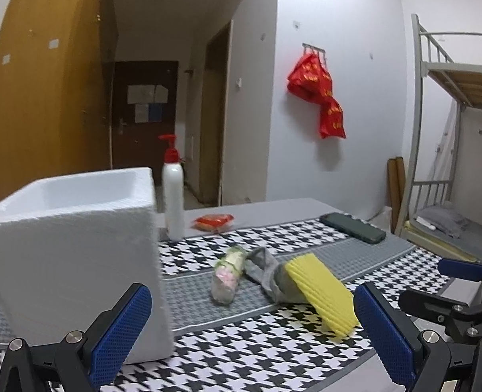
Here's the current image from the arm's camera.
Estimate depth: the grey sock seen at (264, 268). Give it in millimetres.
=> 358
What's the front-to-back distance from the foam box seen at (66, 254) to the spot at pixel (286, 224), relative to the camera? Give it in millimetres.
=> 425
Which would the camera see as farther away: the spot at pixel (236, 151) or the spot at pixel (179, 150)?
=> spot at pixel (179, 150)
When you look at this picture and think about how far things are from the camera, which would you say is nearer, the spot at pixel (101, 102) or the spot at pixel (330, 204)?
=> spot at pixel (330, 204)
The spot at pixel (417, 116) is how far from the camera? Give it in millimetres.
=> 1126
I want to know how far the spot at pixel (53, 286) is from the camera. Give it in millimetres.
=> 140
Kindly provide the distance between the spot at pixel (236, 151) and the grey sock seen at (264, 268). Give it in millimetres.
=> 1712
